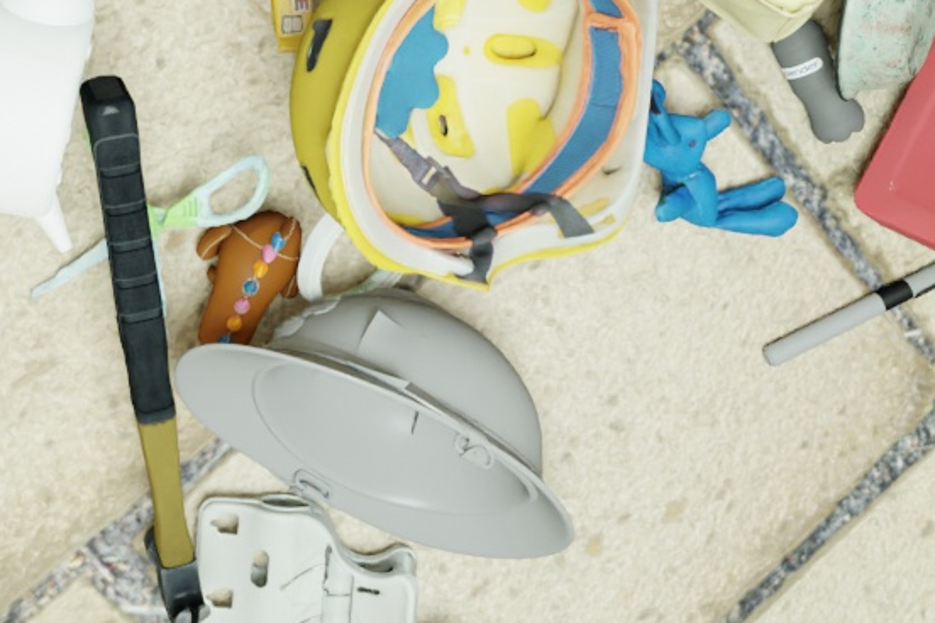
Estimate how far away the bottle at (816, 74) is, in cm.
103.3
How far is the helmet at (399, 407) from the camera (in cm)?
93.9
